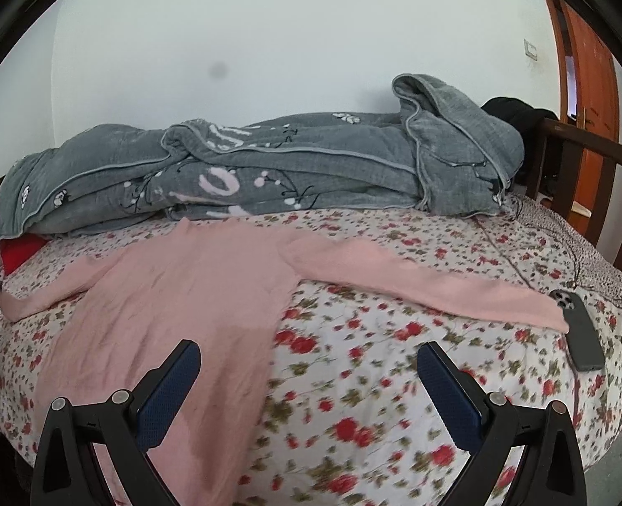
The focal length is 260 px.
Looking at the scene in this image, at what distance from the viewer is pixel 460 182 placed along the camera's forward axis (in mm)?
489

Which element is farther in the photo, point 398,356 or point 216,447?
point 398,356

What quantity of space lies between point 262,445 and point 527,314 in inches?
12.85

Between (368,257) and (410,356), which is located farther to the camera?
(368,257)

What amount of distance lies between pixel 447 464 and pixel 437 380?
0.420 feet

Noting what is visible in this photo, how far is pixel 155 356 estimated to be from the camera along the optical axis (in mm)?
213

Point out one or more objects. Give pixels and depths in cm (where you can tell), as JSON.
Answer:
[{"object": "dark phone", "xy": [580, 330]}, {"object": "grey quilt", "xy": [263, 168], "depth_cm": 54.1}, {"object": "floral bed sheet", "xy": [367, 380], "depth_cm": 19.1}]

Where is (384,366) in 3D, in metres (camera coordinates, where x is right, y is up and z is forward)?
(0.064, -0.097, 0.199)

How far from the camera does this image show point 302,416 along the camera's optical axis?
0.172 metres

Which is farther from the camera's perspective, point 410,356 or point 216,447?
point 410,356

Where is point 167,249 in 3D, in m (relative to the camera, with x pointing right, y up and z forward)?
(-0.267, 0.010, 0.427)

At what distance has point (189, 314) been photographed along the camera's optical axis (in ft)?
0.891

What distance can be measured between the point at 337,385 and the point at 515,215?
65.7 cm

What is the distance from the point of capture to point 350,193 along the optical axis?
559 mm

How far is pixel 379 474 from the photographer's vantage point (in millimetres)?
130

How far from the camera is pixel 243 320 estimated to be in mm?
265

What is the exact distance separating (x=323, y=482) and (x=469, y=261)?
371 millimetres

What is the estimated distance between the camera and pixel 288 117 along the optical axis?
0.737 m
